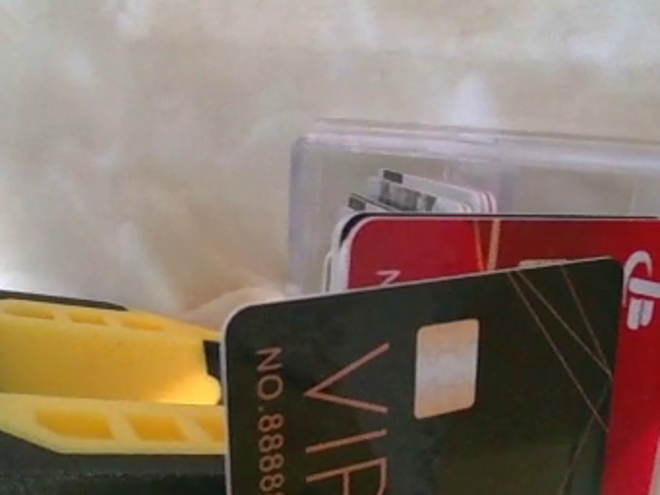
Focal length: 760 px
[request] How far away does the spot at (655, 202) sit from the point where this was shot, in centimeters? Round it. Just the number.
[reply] 14
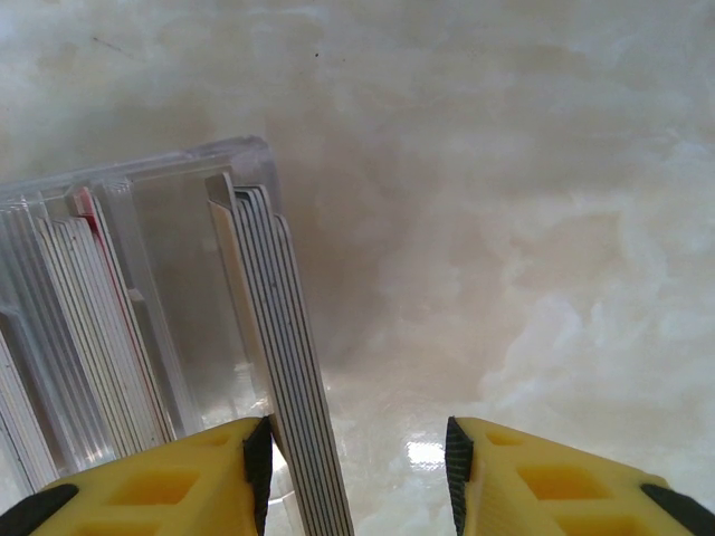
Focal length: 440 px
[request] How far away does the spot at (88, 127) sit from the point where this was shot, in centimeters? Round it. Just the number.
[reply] 13
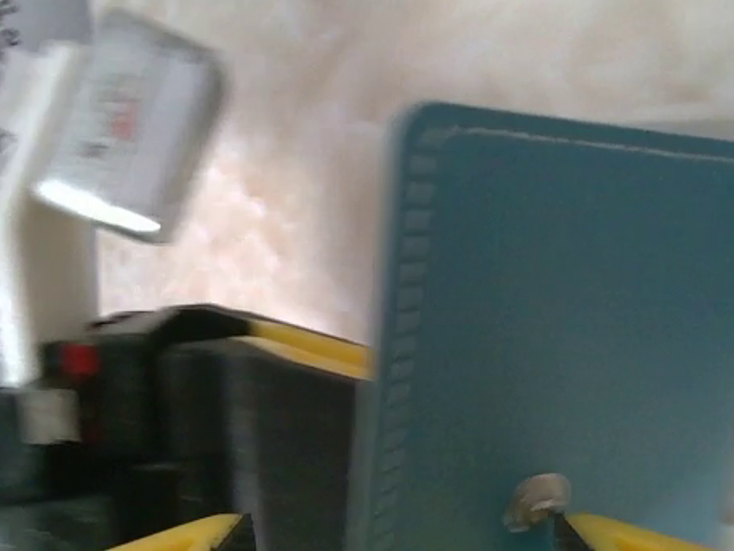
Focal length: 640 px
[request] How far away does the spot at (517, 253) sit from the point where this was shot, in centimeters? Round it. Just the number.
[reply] 8
